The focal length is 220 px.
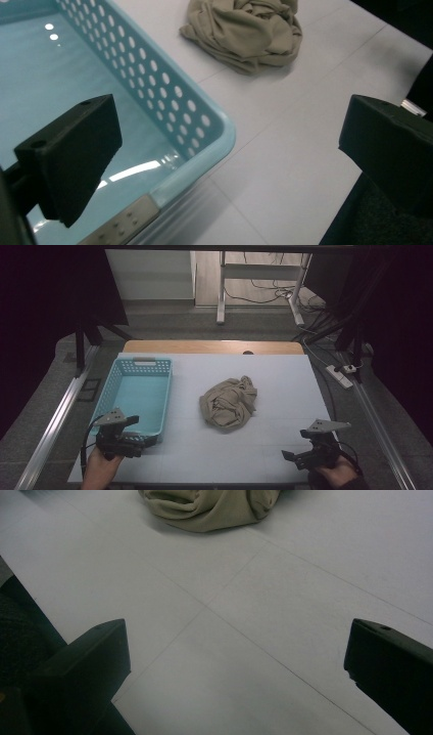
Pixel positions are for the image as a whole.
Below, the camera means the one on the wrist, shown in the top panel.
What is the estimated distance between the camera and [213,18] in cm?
28.1

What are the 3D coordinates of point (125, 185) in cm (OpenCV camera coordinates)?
(-7.5, 5.1, 18.1)

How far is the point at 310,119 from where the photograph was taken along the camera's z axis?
0.904ft

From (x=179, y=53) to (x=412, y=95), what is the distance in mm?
386

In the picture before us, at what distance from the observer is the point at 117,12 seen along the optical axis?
0.169 meters

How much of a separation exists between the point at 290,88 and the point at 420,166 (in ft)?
0.815

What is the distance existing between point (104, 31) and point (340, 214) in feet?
0.932

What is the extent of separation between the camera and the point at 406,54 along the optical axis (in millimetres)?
435

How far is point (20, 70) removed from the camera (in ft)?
0.697

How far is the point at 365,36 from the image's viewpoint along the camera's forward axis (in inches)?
17.19

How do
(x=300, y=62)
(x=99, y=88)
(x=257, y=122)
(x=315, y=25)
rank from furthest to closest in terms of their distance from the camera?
(x=315, y=25) > (x=300, y=62) > (x=257, y=122) > (x=99, y=88)

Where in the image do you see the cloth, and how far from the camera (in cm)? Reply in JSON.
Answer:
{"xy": [245, 31], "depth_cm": 25.7}

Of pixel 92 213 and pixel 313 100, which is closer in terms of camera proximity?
pixel 92 213

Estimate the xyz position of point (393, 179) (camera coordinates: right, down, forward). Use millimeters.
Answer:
(55, 18, 68)

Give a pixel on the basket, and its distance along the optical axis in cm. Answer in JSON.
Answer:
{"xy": [204, 119], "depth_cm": 15.2}

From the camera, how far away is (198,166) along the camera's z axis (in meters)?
0.117

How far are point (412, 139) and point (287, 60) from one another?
249mm

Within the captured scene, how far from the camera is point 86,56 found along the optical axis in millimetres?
240

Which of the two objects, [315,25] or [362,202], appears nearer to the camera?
[362,202]
